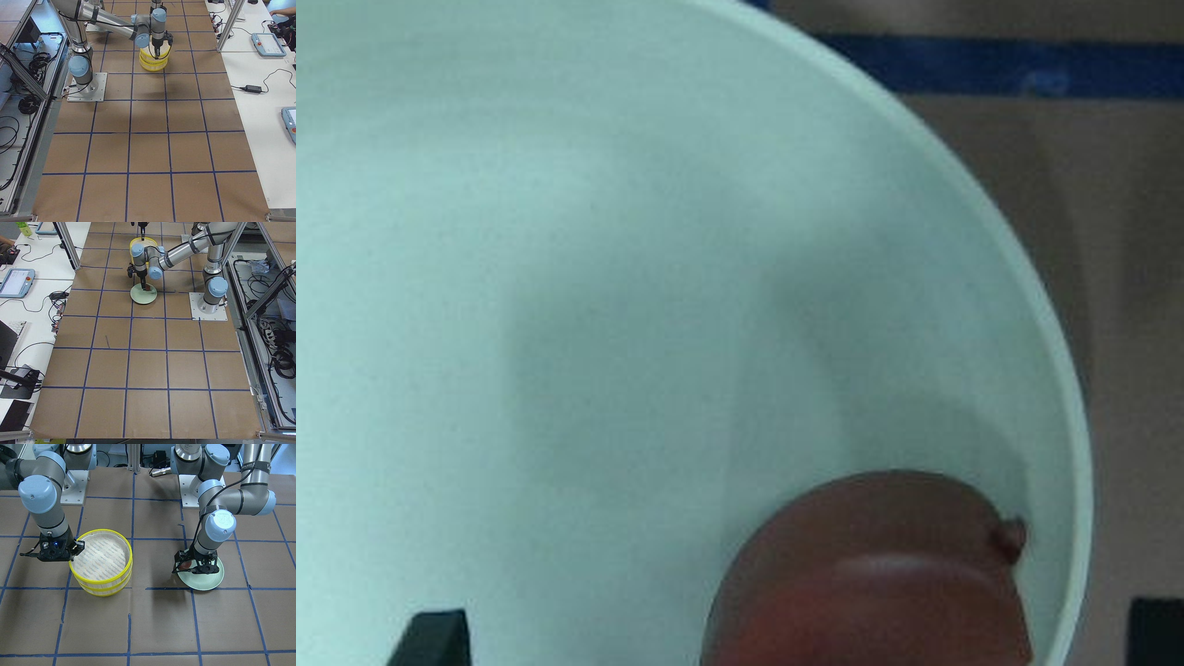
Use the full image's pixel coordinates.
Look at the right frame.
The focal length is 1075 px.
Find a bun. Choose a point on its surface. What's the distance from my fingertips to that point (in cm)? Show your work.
Where the fingertips would meet: pixel (791, 635), depth: about 16.0 cm
Bun: pixel (869, 637), depth: about 17.0 cm
Ahead = object depth - fingertip depth = 17.0 - 16.0 = 1.0 cm
Right of the fingertips: about 1.3 cm
Down from the fingertips: about 0.4 cm
Total distance = sqrt(ahead^2 + right^2 + down^2) = sqrt(1.0^2 + 1.3^2 + 0.4^2) = 1.7 cm
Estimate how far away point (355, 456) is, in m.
0.200
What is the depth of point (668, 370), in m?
0.195
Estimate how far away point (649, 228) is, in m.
0.188
